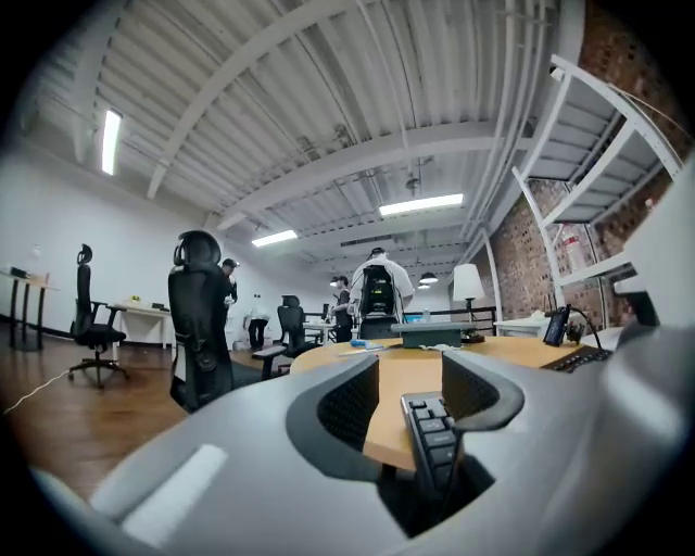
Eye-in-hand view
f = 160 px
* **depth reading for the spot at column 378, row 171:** 2.22m.
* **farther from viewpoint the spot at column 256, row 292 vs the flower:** Flower not found.
